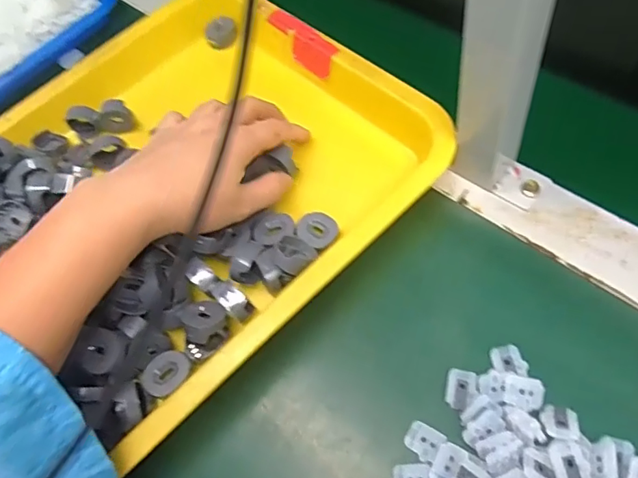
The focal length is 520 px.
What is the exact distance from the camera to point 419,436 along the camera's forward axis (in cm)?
28.2

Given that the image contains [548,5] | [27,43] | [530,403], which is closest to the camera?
[548,5]

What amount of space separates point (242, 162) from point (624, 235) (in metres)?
0.242

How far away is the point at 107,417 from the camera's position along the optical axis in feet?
0.999

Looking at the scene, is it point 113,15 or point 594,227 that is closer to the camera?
point 594,227

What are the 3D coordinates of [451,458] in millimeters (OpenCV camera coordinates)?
(69, 114, 270)

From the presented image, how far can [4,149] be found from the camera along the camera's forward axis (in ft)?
1.225

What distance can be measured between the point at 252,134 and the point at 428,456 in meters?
0.216

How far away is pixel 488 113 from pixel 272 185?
142 millimetres

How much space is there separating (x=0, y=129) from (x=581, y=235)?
17.07 inches

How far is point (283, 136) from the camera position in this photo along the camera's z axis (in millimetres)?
356

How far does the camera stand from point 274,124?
1.158ft

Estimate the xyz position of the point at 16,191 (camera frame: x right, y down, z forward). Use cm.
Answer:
(-22.2, -3.5, 38.2)

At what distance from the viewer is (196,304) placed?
1.073 ft

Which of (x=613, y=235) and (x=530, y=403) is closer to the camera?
(x=530, y=403)

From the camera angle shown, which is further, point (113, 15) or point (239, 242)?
point (113, 15)

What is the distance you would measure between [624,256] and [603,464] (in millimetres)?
124

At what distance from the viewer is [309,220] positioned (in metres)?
0.347

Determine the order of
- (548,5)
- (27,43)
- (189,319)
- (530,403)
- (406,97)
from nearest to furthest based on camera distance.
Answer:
1. (548,5)
2. (530,403)
3. (189,319)
4. (406,97)
5. (27,43)

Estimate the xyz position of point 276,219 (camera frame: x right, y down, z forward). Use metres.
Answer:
(-0.029, -0.013, 0.350)

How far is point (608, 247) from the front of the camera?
1.037 feet

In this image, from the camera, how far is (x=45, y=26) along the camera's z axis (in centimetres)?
47.6

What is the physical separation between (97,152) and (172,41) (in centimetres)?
12.9
